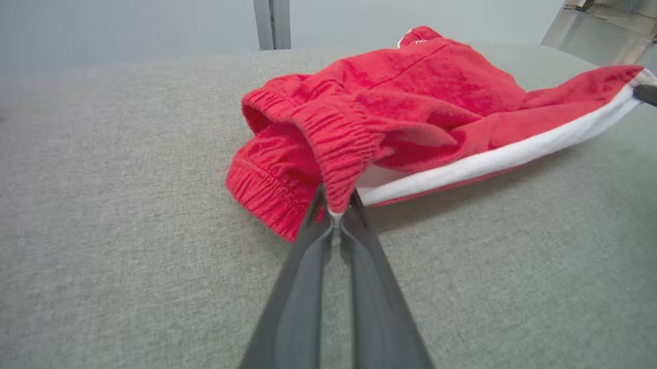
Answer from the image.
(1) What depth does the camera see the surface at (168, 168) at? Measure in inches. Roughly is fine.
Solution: The surface at (168, 168) is at a depth of 6 inches.
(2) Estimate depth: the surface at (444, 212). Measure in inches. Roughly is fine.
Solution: The distance from the camera to the surface at (444, 212) is 6 inches.
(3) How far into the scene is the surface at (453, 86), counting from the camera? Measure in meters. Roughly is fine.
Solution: In camera coordinates, the surface at (453, 86) has a depth of 0.18 meters.
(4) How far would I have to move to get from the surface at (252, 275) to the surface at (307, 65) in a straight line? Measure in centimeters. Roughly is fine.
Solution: A string stretched from the surface at (252, 275) to the surface at (307, 65) would measure 24 centimeters.
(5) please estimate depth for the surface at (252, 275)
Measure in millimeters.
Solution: Looking through the camera, the surface at (252, 275) is about 121 millimeters away.
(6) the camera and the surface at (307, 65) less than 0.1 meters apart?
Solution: no
